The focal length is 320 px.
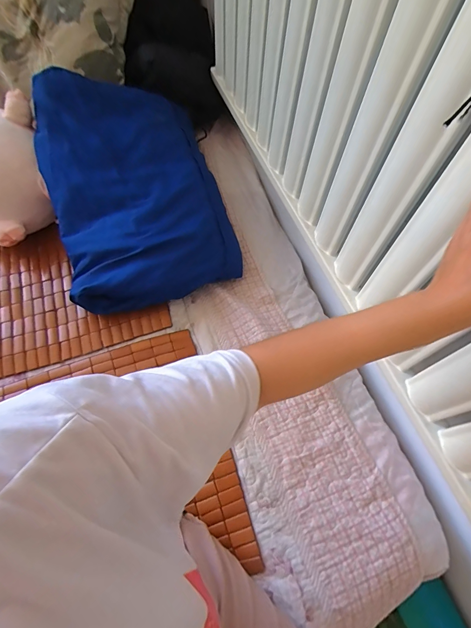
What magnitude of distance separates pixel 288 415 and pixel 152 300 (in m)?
0.384

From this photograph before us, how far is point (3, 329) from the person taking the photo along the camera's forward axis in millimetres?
716

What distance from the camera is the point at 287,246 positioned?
0.876m

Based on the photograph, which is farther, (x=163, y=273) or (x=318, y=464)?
(x=163, y=273)

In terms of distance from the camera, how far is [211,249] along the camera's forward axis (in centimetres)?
71.7

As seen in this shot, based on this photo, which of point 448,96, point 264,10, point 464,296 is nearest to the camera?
point 464,296

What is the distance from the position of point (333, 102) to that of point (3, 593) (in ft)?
2.106

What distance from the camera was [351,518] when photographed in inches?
21.93

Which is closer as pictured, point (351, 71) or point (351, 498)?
point (351, 71)

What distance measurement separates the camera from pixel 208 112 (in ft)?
3.364

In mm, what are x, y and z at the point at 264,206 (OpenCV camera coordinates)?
(85, -314, 936)

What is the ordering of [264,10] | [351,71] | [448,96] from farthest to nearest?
[264,10]
[351,71]
[448,96]

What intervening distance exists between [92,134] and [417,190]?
721 millimetres

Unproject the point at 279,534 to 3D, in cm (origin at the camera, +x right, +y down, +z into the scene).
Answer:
(7.6, 38.1, 55.3)

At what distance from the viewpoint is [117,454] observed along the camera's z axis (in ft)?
0.657

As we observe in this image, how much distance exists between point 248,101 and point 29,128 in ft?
1.751

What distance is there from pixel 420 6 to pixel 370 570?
2.508 ft

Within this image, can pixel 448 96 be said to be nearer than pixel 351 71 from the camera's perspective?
Yes

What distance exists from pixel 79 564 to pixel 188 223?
631mm

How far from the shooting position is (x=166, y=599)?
0.214 m

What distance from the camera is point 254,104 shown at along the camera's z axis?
0.770 meters

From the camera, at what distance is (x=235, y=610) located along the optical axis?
439mm

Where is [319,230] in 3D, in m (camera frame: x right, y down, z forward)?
(0.171, -0.170, 0.650)
